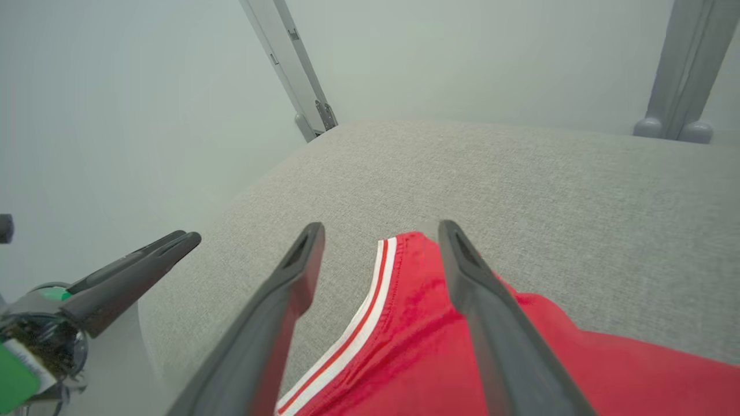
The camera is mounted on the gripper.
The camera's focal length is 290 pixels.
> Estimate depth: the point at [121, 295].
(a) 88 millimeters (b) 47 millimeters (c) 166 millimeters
c
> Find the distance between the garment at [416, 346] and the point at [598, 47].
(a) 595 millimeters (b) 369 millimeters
a
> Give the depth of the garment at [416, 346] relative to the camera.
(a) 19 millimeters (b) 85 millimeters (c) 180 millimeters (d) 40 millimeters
c
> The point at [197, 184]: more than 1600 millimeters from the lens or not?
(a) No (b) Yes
a
